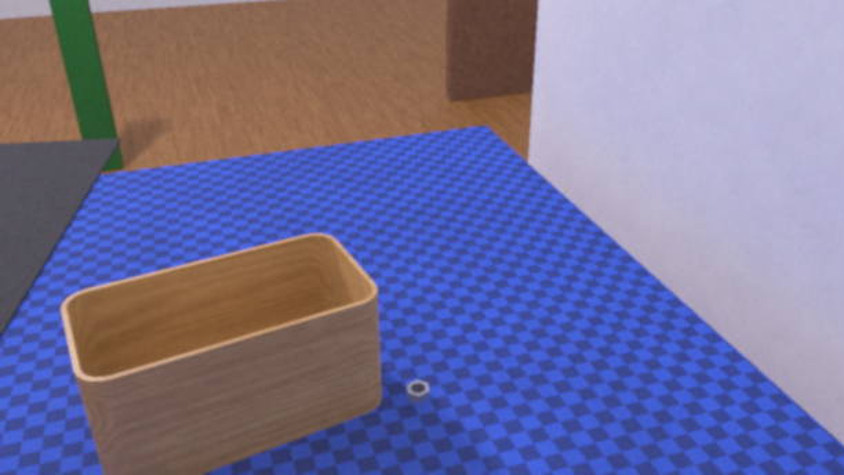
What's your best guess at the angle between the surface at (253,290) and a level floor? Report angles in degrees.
90
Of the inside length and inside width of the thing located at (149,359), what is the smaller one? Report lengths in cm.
6.1
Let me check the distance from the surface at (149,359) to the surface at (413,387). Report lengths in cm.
12.0
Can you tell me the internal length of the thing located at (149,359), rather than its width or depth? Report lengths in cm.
11.4
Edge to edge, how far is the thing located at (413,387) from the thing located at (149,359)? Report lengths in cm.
1.2
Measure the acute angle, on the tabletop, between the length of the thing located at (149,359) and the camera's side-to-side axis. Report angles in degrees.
28
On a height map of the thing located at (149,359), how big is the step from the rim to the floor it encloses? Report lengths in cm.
5.6
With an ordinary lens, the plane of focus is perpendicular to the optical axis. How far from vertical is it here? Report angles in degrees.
30
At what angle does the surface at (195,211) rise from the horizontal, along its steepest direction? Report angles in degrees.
0
